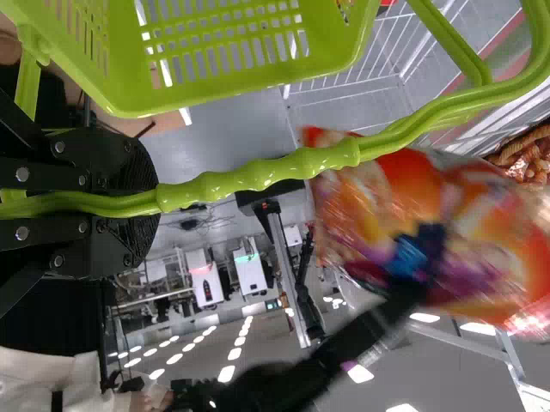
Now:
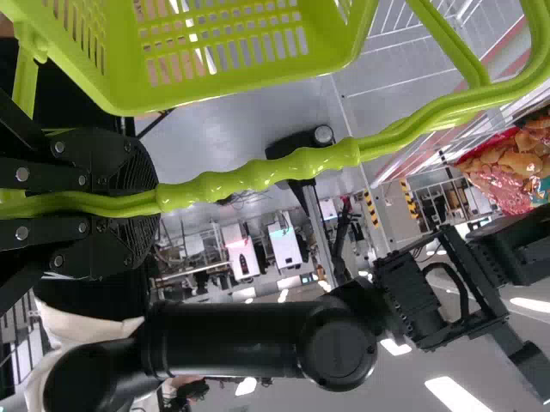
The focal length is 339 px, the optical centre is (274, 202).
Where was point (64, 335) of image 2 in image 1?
[6, 373]
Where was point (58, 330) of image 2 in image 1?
[1, 367]
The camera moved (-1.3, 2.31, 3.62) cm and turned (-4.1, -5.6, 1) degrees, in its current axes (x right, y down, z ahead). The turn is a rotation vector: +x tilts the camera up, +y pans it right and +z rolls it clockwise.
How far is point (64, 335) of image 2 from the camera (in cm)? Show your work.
Same point in image 1: (6, 373)
Lens distortion: small
Corrected for the turn = (6, 373) rotated by (4.1, 5.6, -1) degrees = (66, 337)
Shift in x = 66 - 64 = 2 px, too small to triangulate
Estimated depth ≈ 110.6 cm
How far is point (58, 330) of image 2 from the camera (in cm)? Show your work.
Same point in image 1: (1, 367)
Lens distortion: small
Corrected for the turn = (1, 367) rotated by (4.1, 5.6, -1) degrees = (61, 332)
Shift in x = 61 - 58 = 3 px, too small to triangulate
Estimated depth ≈ 110.5 cm
